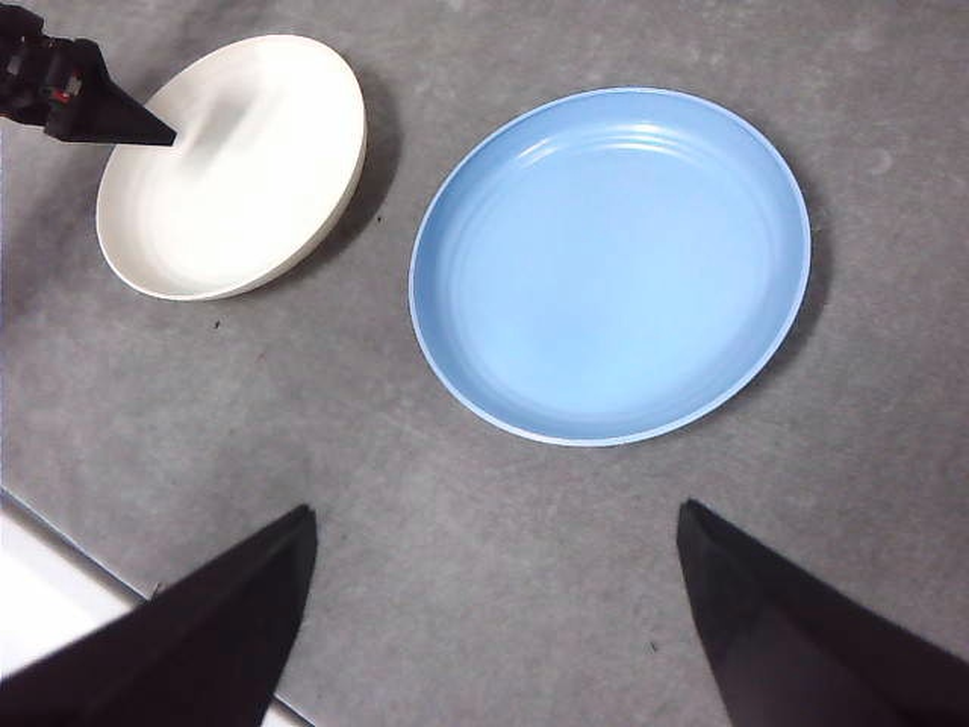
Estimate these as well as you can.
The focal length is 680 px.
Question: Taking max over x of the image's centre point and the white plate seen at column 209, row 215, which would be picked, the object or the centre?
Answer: the centre

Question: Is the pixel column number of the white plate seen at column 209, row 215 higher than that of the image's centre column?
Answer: no

